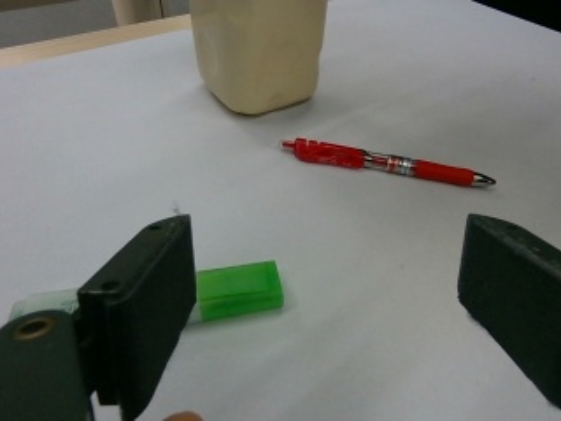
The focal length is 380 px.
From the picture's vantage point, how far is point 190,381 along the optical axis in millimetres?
164

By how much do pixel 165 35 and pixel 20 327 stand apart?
41.2 cm

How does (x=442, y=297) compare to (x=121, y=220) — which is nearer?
(x=442, y=297)

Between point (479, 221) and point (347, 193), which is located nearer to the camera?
point (479, 221)

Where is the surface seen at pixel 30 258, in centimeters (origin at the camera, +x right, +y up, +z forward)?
(-13.1, -2.5, 20.5)

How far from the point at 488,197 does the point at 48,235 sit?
27.4 centimetres

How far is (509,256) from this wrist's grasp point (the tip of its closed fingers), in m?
0.048

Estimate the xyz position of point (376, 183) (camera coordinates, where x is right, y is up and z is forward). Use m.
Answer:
(0.065, 0.019, 0.257)

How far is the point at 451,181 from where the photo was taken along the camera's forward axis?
0.253m

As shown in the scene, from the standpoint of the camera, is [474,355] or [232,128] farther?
[232,128]

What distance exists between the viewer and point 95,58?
36.9cm

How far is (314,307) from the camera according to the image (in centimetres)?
19.0

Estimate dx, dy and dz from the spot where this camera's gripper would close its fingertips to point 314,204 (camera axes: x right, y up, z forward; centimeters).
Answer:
(0.7, 1.1, 12.8)

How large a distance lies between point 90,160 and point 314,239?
0.534 ft

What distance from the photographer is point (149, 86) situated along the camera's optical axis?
337mm

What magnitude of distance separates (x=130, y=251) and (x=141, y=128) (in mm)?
234

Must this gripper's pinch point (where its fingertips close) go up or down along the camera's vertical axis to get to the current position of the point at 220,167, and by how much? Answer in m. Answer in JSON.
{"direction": "up", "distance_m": 0.037}

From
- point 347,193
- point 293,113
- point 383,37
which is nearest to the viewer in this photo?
point 347,193

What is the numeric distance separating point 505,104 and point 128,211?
0.333 meters

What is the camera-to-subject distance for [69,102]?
313 millimetres

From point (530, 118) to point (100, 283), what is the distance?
14.66 inches

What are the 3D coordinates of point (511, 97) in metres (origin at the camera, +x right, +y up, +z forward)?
(0.219, 0.108, 0.350)

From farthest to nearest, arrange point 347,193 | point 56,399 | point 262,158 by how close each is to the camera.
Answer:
1. point 262,158
2. point 347,193
3. point 56,399

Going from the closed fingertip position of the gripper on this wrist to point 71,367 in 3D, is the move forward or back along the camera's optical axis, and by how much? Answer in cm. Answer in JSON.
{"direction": "back", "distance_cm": 5.8}

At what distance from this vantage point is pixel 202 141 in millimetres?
284

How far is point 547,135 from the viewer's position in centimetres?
30.7

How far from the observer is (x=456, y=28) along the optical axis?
46.8 cm
